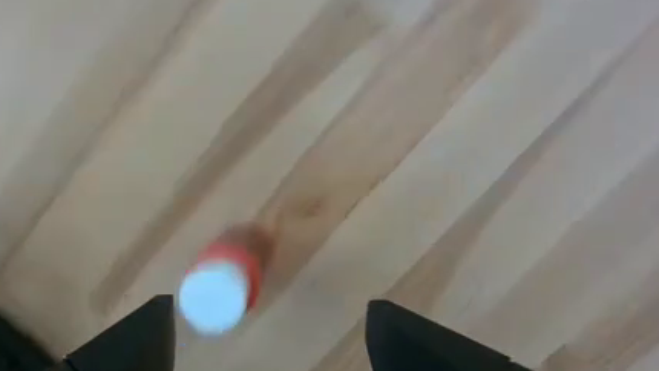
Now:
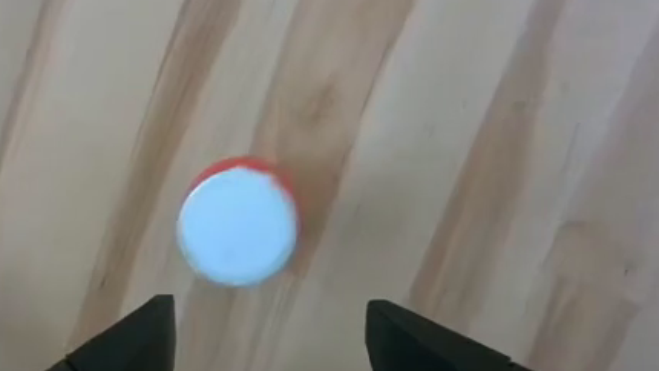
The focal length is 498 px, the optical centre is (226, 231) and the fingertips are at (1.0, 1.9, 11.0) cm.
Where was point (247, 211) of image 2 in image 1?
[217, 293]
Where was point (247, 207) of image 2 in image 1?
[217, 291]
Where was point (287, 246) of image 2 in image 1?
[240, 315]
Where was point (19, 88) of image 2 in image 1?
[107, 123]
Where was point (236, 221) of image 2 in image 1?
[212, 296]
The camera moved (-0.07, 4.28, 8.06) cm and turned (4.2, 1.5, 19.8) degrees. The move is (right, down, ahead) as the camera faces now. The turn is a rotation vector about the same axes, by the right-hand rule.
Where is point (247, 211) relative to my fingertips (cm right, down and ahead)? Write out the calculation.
Match in image 1: (217, 293)
Lens distortion: small
Without the rotation = (217, 293) rotated by (-4.2, -1.5, -19.8) degrees = (232, 331)
Parallax in y = 331 - 211 = 120 px
Pixels from centre = 331 - 231 = 100 px
Depth = (focal length × move down - pixels from centre × move ahead) / parallax = (498 × 4.28 - 100 × 8.06) / 120 = (2131.44 - 806) / 120 = 1325.44 / 120 = 11.0 cm
Right of the camera = (x - centre x) × depth / focal length = (247 - 226) × 11.0 / 498 = 0.5 cm
Down from the camera = (y - centre y) × depth / focal length = (211 - 231) × 11.0 / 498 = -0.4 cm
From the fingertips = (right, down, depth) - fingertips = (0.5, -0.4, 11.0) - (1.0, 1.9, 11.0) = (-0.5, -2.3, 0.0) cm
Between the fingers? no
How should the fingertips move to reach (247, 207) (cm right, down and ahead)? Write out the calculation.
Match in image 1: (217, 291)
Lens distortion: small
Without the rotation = (217, 291) rotated by (-4.2, -1.5, -19.8) degrees = (231, 329)
Parallax in y = 329 - 207 = 122 px
Pixels from centre = 329 - 231 = 98 px
Depth = (focal length × move down - pixels from centre × move ahead) / parallax = (498 × 4.28 - 98 × 8.06) / 122 = (2131.44 - 789.88) / 122 = 1341.56 / 122 = 11.0 cm
Right of the camera = (x - centre x) × depth / focal length = (247 - 226) × 11.0 / 498 = 0.5 cm
Down from the camera = (y - centre y) × depth / focal length = (207 - 231) × 11.0 / 498 = -0.5 cm
From the fingertips = (right, down, depth) - fingertips = (0.5, -0.5, 11.0) - (1.0, 1.9, 11.0) = (-0.5, -2.4, 0.0) cm
Between the fingers? no
